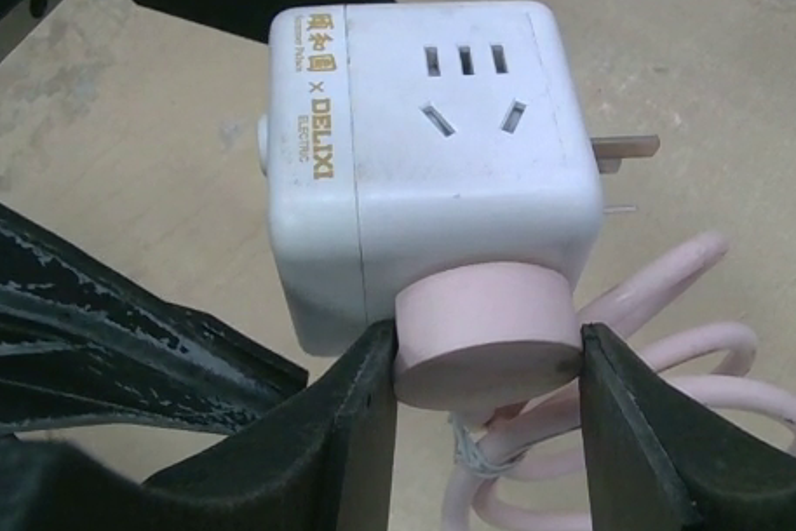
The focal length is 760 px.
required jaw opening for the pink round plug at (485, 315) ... 3 centimeters
